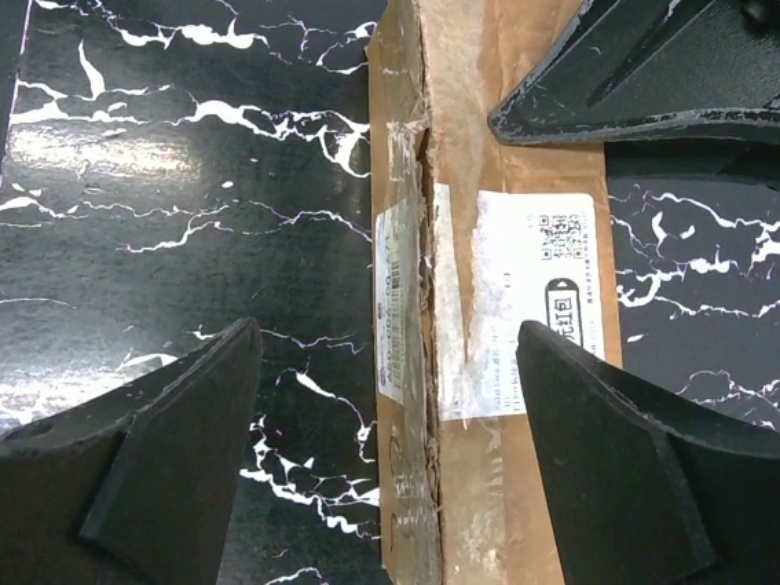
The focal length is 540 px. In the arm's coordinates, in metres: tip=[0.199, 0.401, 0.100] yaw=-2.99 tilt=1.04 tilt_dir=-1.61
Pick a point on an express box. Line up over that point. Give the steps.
Express box: at (465, 152)
Where the gripper would land: (325, 332)
Offset right in the picture ≈ 0.032 m
Offset up in the picture ≈ 0.060 m
Picture right, in the arm's axes = (cos(yaw), sin(yaw)) = (cos(-2.99), sin(-2.99)) = (-0.989, -0.151)
Picture up, in the arm's axes = (-sin(yaw), cos(yaw)) = (0.151, -0.989)
Move = offset right * picture right + offset up * picture up = 0.032 * (-0.989, -0.151) + 0.060 * (0.151, -0.989) = (-0.023, -0.064) m
Goal = tip + move = (0.199, 0.401) + (-0.023, -0.064) = (0.176, 0.337) m
Length of the move = sqrt((-0.023)^2 + (-0.064)^2) = 0.068 m
Lined up before the move (within 0.02 m)? 0.068 >= 0.02, so no
